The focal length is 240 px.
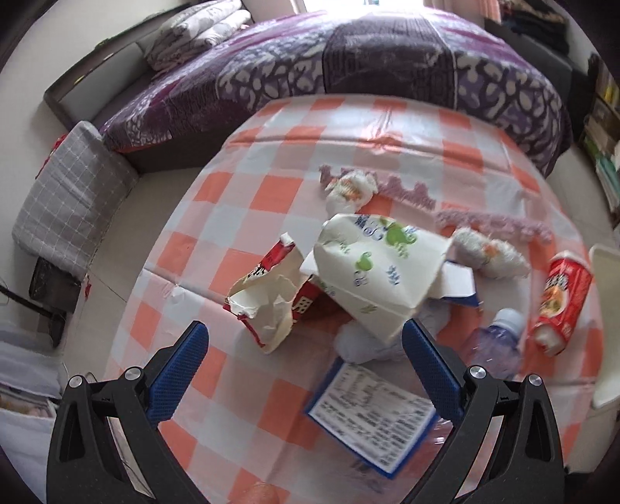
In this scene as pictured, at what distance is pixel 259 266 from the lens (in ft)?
0.600

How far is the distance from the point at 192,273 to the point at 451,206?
31.2 centimetres

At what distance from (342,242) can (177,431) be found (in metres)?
0.266

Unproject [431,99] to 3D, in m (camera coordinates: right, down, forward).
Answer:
(0.236, -0.293, 0.329)

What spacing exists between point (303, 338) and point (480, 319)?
16.6 cm

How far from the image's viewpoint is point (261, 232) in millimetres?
270

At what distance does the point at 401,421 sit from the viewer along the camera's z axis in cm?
11.3

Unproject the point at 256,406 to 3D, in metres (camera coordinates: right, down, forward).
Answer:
(-0.045, 0.138, 0.186)

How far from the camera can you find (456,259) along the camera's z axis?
0.651 ft

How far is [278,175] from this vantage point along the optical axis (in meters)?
0.304

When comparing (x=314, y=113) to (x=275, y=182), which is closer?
(x=275, y=182)

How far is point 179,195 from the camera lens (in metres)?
0.813

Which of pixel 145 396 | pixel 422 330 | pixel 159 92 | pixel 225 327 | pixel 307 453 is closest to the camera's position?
pixel 145 396

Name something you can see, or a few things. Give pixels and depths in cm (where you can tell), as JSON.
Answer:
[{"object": "blue-edged box", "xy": [372, 415], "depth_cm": 12.6}, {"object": "orange-and-white checked cloth", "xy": [240, 217], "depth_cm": 28.8}, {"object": "grey cushion", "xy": [70, 202]}, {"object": "torn red-and-white carton", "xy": [267, 295], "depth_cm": 17.7}]

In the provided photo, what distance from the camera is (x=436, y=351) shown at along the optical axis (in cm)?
7.6

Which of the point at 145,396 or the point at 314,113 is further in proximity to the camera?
the point at 314,113

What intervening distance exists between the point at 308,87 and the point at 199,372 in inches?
20.92

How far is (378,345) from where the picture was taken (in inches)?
6.07
